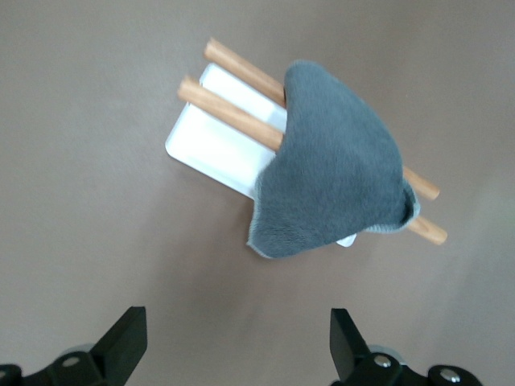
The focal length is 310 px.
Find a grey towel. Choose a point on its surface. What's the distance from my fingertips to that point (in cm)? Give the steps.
Where the fingertips would meet: at (240, 314), depth ≈ 16.4 cm
Grey towel: at (333, 184), depth ≈ 22.7 cm
Ahead = object depth - fingertip depth = 22.7 - 16.4 = 6.3 cm
Right of the fingertips ≈ 6.4 cm
Down from the fingertips ≈ -7.1 cm
Total distance = sqrt(ahead^2 + right^2 + down^2) = sqrt(6.3^2 + 6.4^2 + (-7.1)^2) = 11.4 cm
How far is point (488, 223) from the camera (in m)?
0.437
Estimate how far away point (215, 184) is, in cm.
33.1
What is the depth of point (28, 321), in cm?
29.1
